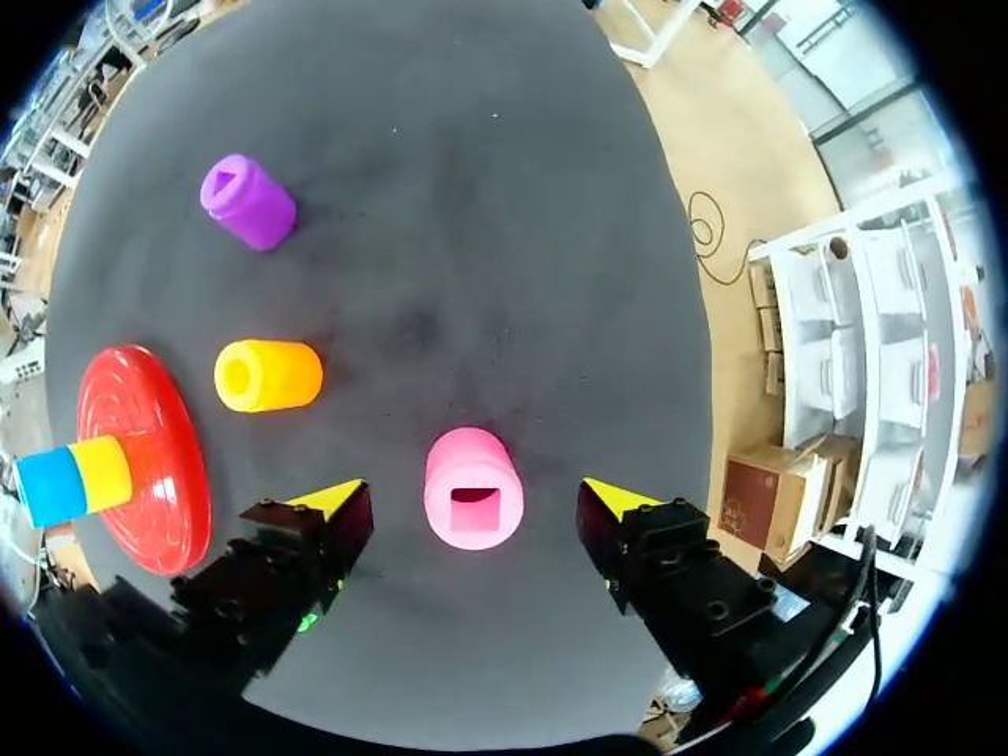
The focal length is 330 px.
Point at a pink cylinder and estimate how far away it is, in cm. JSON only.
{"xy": [468, 470], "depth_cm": 10.3}
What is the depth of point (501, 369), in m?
0.161
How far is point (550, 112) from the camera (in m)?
0.163
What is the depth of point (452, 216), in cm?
15.9
